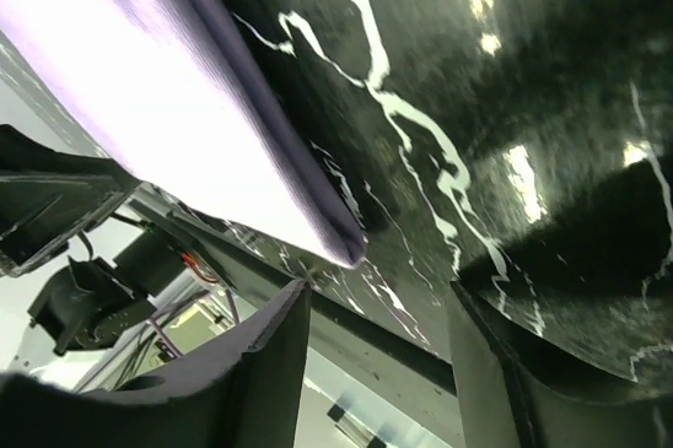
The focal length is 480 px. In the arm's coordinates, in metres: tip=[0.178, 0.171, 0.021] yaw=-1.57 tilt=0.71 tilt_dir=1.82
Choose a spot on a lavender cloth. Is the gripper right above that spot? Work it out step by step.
Lavender cloth: pixel (150, 37)
Where the gripper would land: (410, 253)
Offset right in the image: about -0.071 m
Offset up in the image: about 0.060 m
Image right, in the arm's axes = (cos(yaw), sin(yaw)) = (cos(-1.57), sin(-1.57)) = (0.001, -1.000)
Image up, in the arm's axes = (-sin(yaw), cos(yaw)) = (1.000, 0.001)
Move = offset right * image right + offset up * image up = -0.071 * (0.001, -1.000) + 0.060 * (1.000, 0.001) = (0.060, 0.071) m
Goal = tip + move = (0.178, 0.171) + (0.060, 0.071) = (0.238, 0.242) m
Distance to move = sqrt(0.060^2 + 0.071^2) = 0.093 m
Lined up (within 0.02 m)? 0.093 >= 0.02, so no
